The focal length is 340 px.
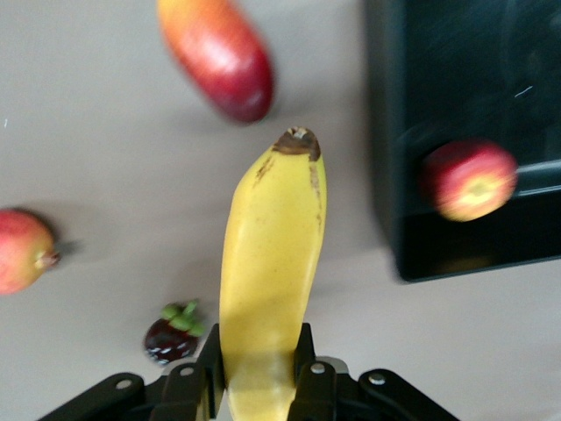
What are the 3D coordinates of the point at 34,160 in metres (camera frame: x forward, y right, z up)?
(0.322, -0.238, 0.052)

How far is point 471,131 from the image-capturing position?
0.34 m

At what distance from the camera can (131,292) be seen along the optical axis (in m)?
0.40

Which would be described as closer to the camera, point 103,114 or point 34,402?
point 103,114

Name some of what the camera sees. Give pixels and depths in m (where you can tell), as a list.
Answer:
- banana (267, 272): 0.120 m
- round fruit (22, 251): 0.307 m
- apple (468, 180): 0.288 m
- box (394, 131)
- oblong fruit (218, 55): 0.245 m

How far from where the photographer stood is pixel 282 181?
0.11m

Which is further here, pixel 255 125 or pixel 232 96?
pixel 255 125

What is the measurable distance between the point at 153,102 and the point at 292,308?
0.26 meters

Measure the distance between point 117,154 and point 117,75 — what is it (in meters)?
0.07

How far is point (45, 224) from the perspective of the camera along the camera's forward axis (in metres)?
0.35

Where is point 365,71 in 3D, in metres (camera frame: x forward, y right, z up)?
(0.303, 0.074, 0.128)

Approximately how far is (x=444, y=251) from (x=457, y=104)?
0.14m

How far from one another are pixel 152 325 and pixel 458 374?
437 millimetres

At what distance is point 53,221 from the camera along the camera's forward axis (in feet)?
1.15

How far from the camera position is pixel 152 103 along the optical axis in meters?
0.31

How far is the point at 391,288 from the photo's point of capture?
0.42 meters

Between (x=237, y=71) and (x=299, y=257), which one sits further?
(x=237, y=71)

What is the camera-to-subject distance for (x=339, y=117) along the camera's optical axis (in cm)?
32.3
